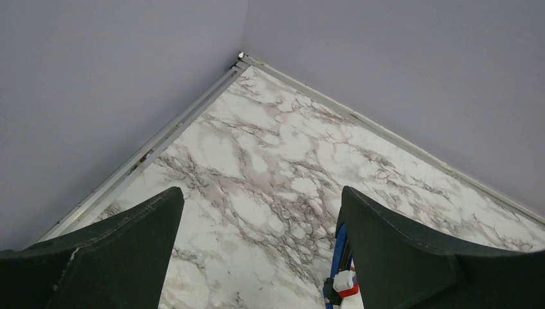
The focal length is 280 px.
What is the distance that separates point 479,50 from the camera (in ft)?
1.723

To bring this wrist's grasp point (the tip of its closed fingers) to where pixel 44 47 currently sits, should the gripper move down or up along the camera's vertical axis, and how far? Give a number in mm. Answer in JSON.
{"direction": "up", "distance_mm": 133}

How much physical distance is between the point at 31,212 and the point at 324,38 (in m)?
0.626

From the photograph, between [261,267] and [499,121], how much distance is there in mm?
587

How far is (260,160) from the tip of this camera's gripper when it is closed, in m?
0.417

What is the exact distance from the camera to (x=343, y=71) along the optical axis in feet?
2.219

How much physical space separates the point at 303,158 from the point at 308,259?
211 millimetres

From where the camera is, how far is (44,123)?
0.331 m

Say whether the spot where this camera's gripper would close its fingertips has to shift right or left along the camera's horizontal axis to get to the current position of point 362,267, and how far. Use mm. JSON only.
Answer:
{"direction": "right", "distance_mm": 44}

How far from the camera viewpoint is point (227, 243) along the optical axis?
0.456 m

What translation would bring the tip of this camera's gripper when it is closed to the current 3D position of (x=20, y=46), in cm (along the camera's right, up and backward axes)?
(-23.9, 12.7, -11.7)

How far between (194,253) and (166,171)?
156 mm

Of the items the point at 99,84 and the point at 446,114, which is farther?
the point at 446,114

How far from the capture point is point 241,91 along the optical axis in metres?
0.662

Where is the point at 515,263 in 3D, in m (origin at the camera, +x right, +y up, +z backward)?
(0.039, -0.017, -0.045)

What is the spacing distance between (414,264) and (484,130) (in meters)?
0.706

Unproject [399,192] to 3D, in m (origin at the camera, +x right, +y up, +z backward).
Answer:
(0.275, -0.077, -0.613)

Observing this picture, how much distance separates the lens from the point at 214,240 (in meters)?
0.453

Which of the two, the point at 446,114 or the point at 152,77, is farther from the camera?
the point at 446,114

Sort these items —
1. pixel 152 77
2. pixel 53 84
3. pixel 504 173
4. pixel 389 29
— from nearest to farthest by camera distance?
pixel 53 84 < pixel 152 77 < pixel 389 29 < pixel 504 173

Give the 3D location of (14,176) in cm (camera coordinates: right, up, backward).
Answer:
(-31.2, -2.2, -32.9)

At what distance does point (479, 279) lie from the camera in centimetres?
5.2

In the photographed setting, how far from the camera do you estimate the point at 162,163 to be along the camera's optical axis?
0.505 metres

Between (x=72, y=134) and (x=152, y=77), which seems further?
(x=152, y=77)

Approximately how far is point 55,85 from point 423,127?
71.8cm

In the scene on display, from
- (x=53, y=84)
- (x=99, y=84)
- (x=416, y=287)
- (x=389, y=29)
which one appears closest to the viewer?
(x=416, y=287)

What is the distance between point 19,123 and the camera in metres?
0.303
